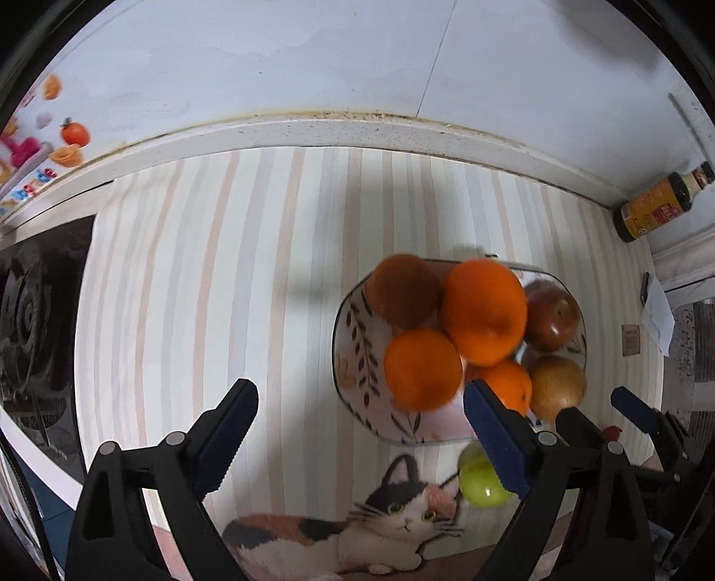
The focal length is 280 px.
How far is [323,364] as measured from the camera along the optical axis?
24.0 centimetres

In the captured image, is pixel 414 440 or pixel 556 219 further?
pixel 556 219

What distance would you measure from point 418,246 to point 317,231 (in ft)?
0.333

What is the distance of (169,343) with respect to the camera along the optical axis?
0.230m

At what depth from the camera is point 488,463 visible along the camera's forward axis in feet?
0.642

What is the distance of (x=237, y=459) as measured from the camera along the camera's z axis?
0.216 m

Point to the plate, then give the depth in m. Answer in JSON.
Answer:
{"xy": [353, 331], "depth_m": 0.228}

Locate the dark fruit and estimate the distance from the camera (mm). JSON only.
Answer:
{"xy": [405, 291], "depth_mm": 191}

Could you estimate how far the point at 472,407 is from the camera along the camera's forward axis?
10.5cm

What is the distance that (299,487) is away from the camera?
0.707 feet

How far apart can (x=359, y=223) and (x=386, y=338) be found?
0.117 m

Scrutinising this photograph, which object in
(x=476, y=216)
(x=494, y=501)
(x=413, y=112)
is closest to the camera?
(x=494, y=501)

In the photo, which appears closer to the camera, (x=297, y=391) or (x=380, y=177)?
(x=297, y=391)

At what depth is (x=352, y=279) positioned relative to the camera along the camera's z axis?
10.08 inches

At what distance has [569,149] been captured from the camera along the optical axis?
0.787 ft

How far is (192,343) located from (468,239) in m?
0.304

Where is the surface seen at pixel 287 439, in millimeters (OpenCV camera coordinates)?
(-67, 125, 224)

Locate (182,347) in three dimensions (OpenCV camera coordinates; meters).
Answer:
(-0.177, 0.043, 0.231)

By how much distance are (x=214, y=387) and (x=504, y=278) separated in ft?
0.881
